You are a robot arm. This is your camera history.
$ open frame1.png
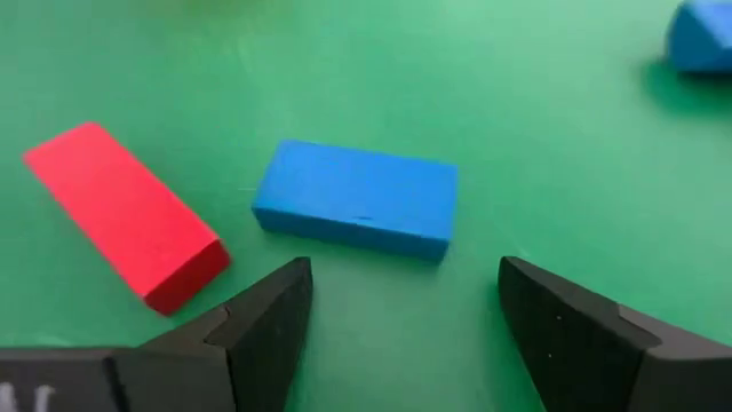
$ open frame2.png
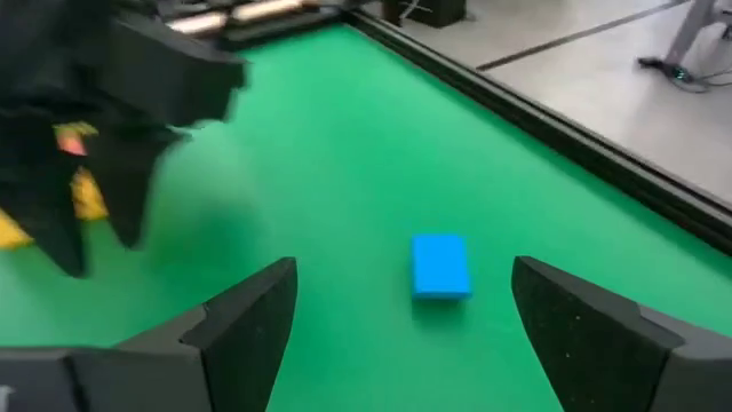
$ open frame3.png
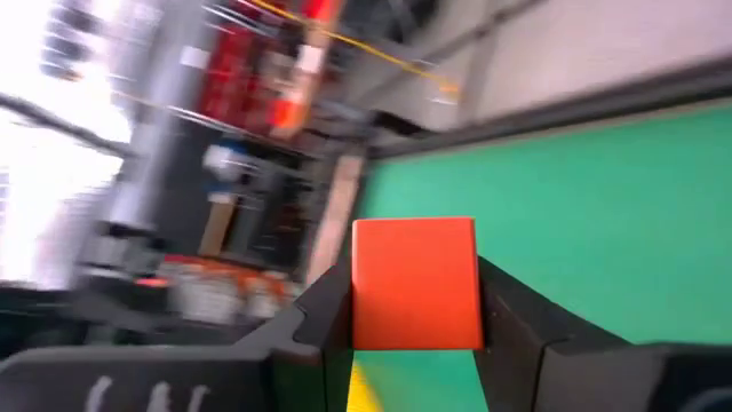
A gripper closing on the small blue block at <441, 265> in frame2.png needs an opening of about 30mm.
